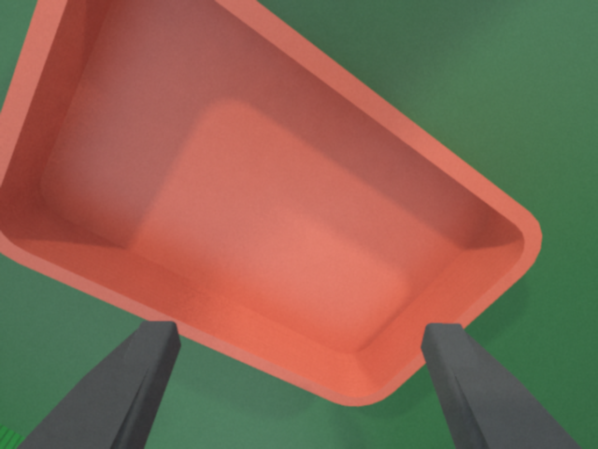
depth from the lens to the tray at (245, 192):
17 cm.
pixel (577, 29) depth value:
15 cm.
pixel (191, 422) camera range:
25 cm.
